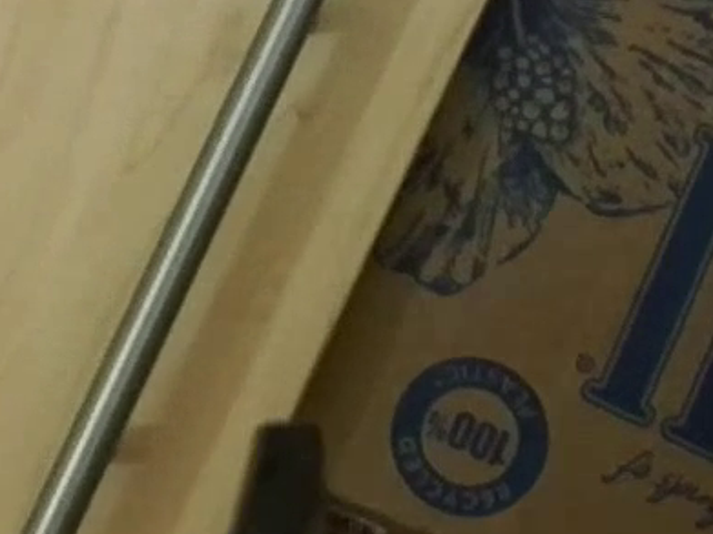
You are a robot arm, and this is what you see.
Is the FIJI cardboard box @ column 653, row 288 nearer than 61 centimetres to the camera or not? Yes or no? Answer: yes
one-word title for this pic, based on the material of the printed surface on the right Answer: Cardboard
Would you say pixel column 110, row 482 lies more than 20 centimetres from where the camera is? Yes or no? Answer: yes
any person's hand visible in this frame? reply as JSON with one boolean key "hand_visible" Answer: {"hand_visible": false}
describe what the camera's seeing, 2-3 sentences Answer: A pale wooden panel with a long metal bar handle runs diagonally down the left side. To its right is brown cardboard with blue printing, including a large flower, big partial letters and a round recycled-plastic logo. A dark, blurry object pokes in at the bottom edge.
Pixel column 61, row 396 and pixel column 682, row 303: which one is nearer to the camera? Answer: pixel column 61, row 396
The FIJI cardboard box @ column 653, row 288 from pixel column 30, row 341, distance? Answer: 17.5 centimetres
